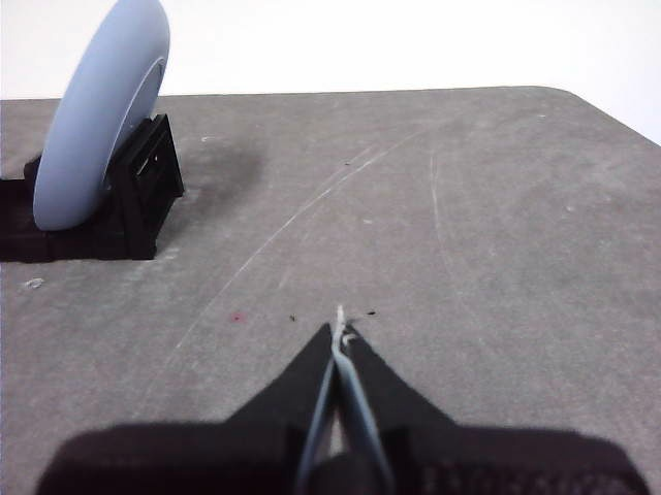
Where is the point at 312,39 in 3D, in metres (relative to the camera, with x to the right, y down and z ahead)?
(-0.039, -0.311, 0.702)

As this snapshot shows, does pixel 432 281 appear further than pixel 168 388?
Yes

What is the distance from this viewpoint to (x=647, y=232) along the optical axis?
0.40 meters

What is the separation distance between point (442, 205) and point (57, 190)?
0.31m

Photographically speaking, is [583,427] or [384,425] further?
[583,427]

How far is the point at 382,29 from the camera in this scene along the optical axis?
0.70 metres

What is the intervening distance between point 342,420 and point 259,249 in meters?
0.27

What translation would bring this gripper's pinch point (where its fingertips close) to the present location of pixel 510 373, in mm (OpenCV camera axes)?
(99, 48, 135)

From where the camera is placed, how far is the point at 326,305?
1.045ft

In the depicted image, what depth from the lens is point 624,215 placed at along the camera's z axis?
16.46 inches

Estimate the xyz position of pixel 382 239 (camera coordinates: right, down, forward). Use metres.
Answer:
(0.037, -0.005, 0.386)

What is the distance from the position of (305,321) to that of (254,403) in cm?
22.1

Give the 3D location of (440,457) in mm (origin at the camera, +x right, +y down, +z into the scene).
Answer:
(12, 24, 54)

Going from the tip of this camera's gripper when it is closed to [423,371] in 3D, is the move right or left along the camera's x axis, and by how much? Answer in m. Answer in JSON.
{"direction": "right", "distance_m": 0.049}

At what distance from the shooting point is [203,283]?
1.112 feet

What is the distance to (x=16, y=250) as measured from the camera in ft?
1.16

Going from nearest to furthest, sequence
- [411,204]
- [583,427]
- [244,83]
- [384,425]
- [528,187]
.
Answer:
[384,425] → [583,427] → [411,204] → [528,187] → [244,83]

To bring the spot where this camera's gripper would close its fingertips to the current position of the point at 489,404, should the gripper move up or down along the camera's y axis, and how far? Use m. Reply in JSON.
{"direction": "down", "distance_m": 0.060}

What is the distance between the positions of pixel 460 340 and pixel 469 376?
28mm

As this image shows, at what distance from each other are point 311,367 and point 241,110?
0.62 m

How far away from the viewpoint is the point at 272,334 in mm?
296

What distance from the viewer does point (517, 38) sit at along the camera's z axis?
71.6 centimetres

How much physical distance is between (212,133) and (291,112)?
12.3 centimetres

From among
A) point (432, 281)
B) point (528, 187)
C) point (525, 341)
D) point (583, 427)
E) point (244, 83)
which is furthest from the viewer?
point (244, 83)

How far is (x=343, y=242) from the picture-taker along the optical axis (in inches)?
15.04

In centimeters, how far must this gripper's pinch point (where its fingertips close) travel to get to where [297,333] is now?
16.8

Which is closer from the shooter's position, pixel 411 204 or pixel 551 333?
pixel 551 333
